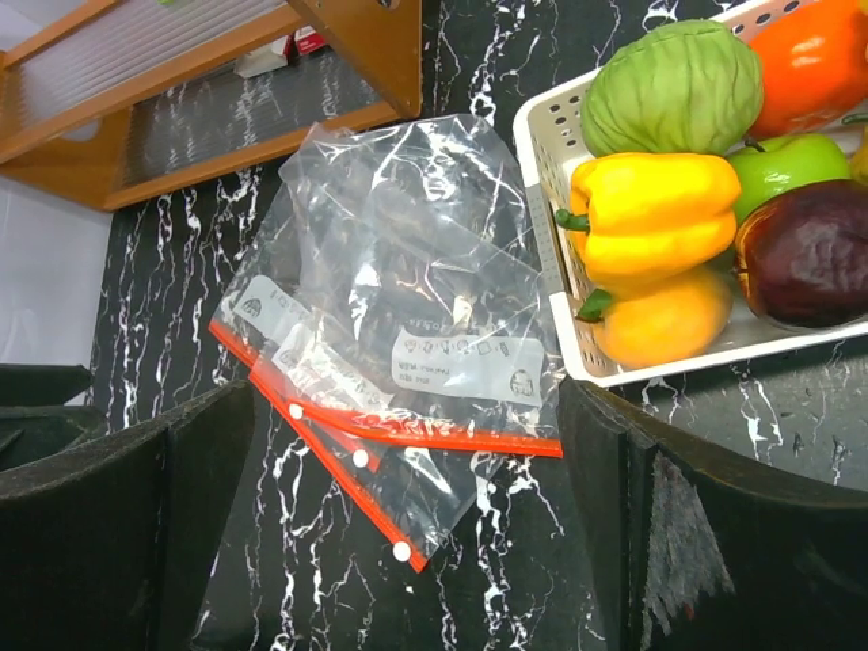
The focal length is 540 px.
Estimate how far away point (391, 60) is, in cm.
48.0
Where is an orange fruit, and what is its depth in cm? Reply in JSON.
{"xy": [665, 319], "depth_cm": 31.0}
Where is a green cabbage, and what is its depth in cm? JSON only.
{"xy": [672, 87], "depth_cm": 28.1}
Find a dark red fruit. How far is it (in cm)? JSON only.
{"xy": [813, 250], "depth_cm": 24.2}
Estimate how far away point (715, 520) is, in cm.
7.3
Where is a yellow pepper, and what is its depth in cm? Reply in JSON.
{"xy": [657, 212], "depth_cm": 26.5}
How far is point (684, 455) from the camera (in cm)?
9.0
